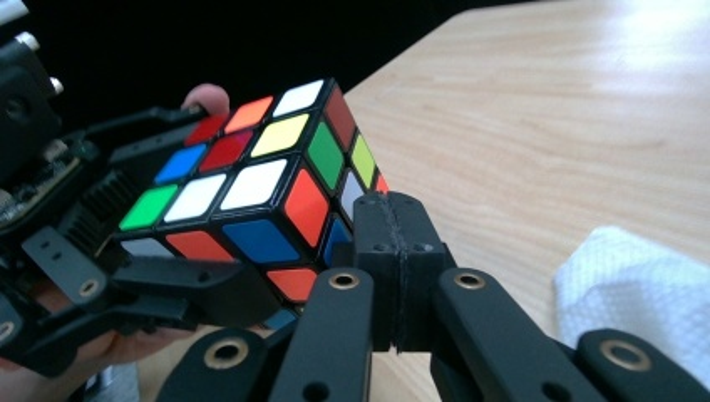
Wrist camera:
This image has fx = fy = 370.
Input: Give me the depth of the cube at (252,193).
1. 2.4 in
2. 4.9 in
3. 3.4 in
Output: 3
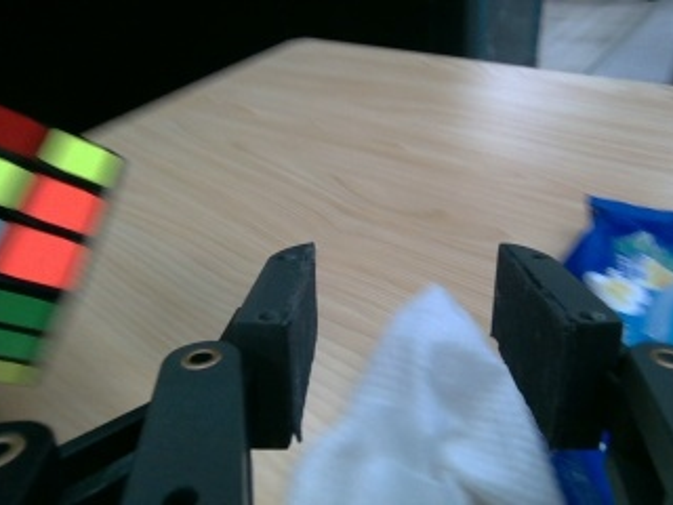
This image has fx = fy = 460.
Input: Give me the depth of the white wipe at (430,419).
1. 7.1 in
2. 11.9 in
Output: 1
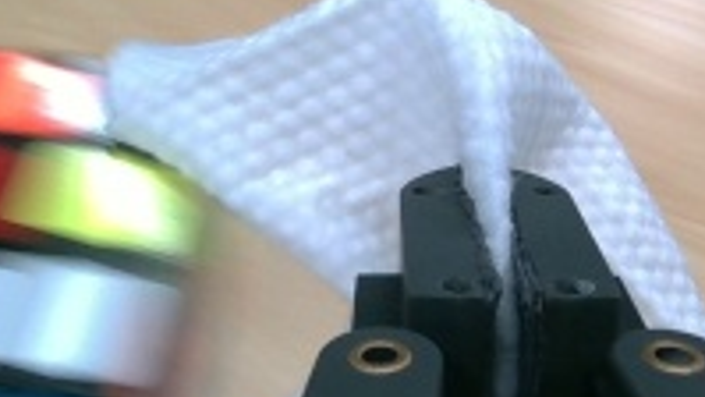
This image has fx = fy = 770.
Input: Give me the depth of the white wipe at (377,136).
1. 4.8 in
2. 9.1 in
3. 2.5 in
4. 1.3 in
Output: 1
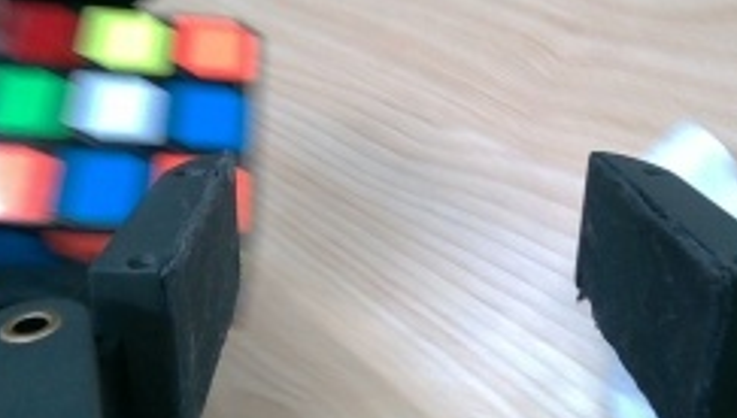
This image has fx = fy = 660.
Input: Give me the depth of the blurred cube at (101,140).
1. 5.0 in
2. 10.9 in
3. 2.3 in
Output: 1
